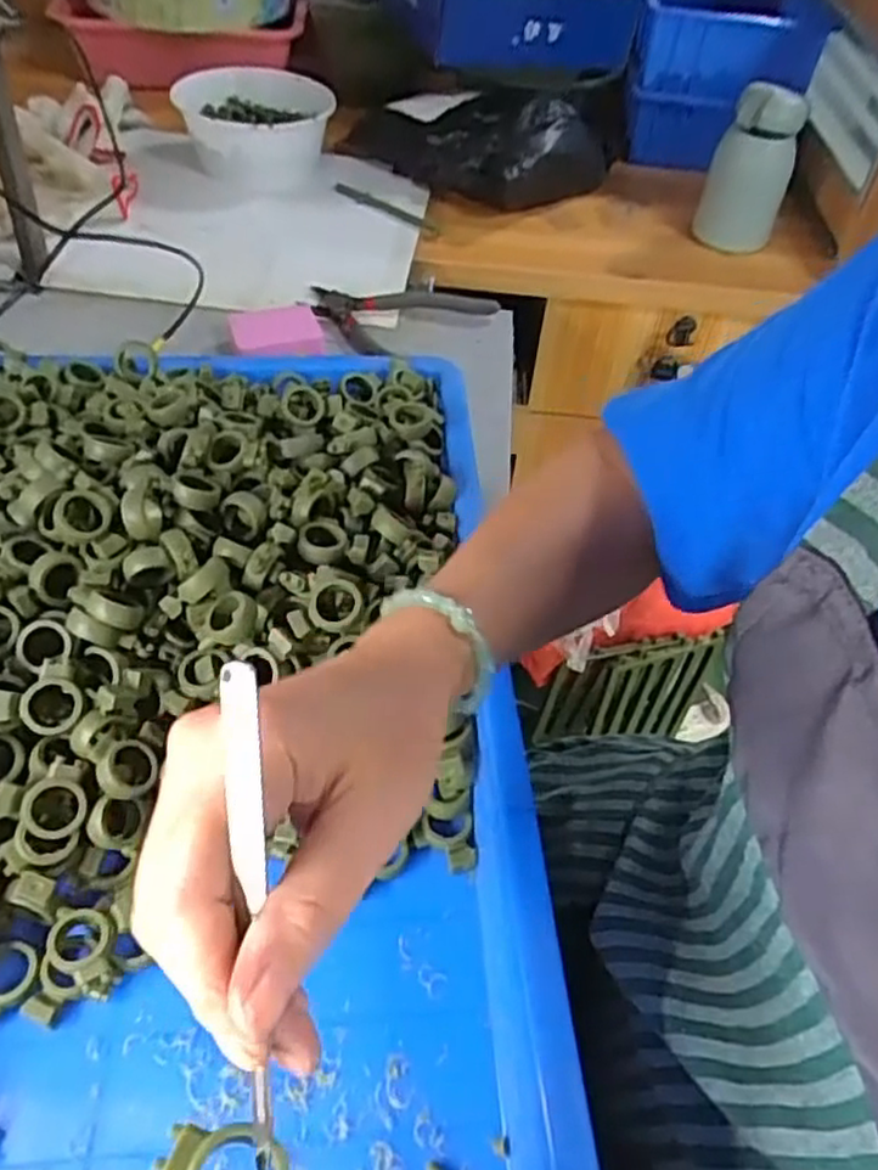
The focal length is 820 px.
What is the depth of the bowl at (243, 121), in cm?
94.1
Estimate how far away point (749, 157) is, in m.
0.80
